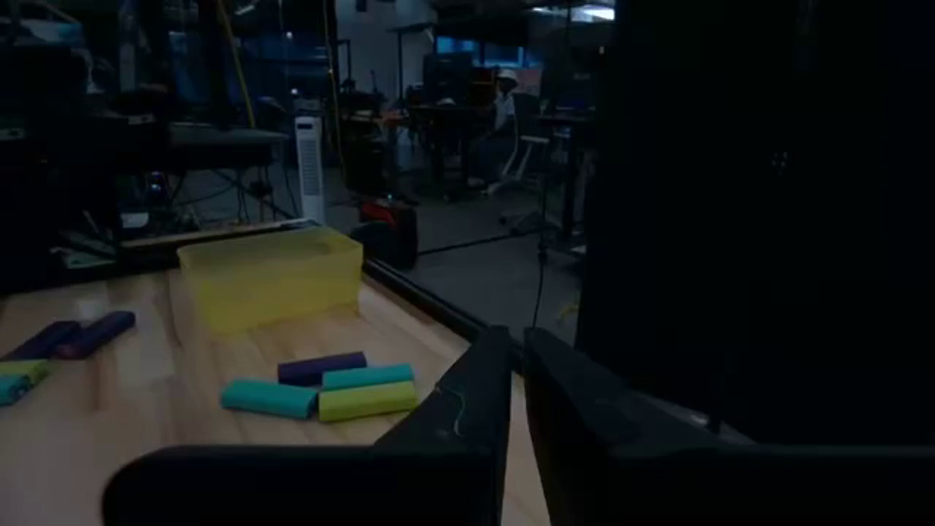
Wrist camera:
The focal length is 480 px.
**Question:** how much do i slide the jaws over and up or down so they're lined up on the purple block @ (300, 373)
In centimeters, please.
**Answer:** Left by 15.8 centimetres, down by 17.2 centimetres.

**Question:** Would a 25 centimetres advance of the TCP along its approach vector fall short of the yellow tray @ (265, 278)?
**Answer:** Yes.

**Question:** In this wrist-cam shot, is the yellow tray @ (265, 278) on the left or the right side of the fingers?
**Answer:** Left.

**Question:** find the forward offset of the purple block @ (300, 373) from the fingertips along the approach axis
In centimeters, please.
**Answer:** 25.1 centimetres.

